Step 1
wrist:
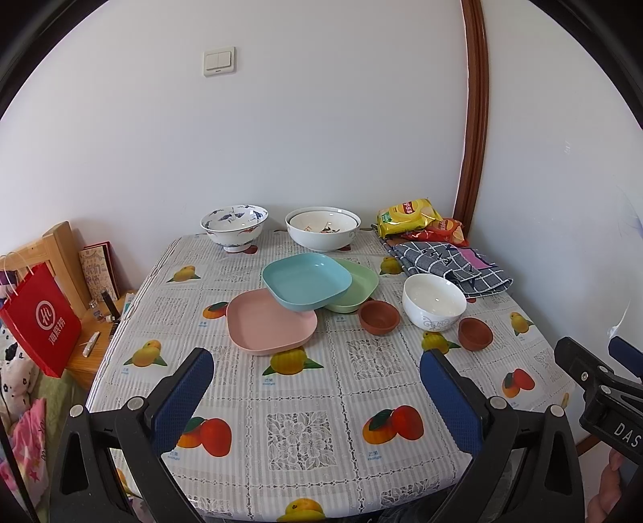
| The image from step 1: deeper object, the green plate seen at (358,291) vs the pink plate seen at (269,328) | the green plate |
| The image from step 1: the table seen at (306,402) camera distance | 30 cm |
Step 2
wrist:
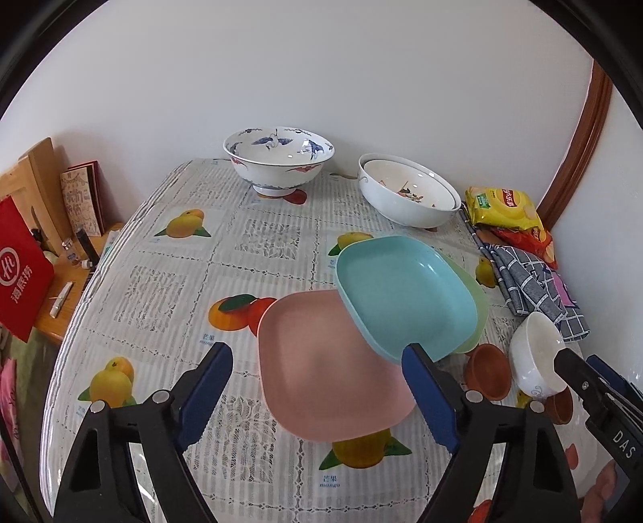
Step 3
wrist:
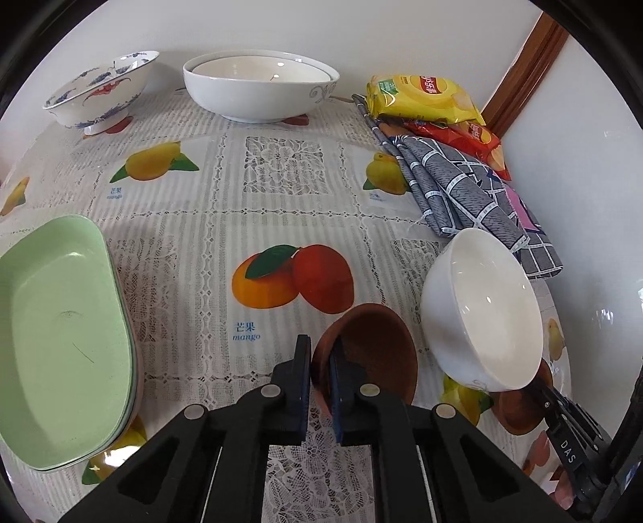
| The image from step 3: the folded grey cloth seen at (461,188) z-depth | 19 cm |
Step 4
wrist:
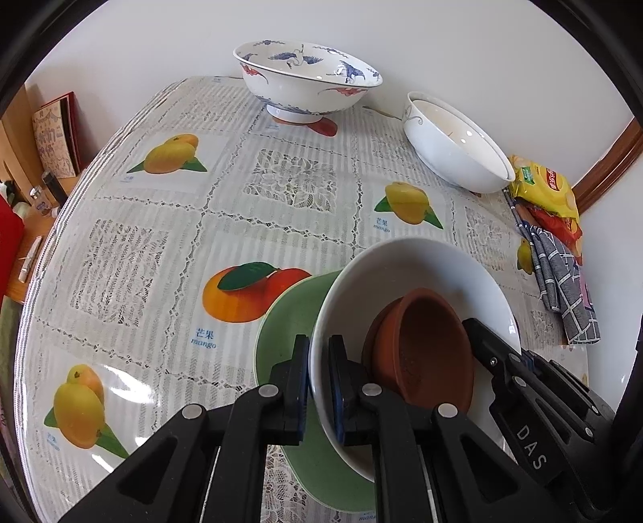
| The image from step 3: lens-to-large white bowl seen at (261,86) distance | 18 cm |
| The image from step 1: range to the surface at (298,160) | 65 cm |
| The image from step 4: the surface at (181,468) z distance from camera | 4 cm |
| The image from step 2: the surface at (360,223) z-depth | 38 cm |
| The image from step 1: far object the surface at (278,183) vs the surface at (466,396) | the surface at (278,183) |
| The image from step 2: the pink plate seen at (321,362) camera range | 22 cm |
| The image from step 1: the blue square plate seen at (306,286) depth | 45 cm |
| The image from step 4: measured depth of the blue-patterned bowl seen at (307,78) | 17 cm |
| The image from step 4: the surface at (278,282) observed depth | 17 cm |
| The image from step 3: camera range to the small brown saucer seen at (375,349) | 14 cm |
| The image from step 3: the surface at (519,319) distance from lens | 16 cm |
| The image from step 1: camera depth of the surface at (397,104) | 58 cm |
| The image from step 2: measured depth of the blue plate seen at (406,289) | 25 cm |
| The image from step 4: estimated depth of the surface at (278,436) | 7 cm |
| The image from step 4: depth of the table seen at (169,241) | 16 cm |
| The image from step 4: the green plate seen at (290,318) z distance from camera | 12 cm |
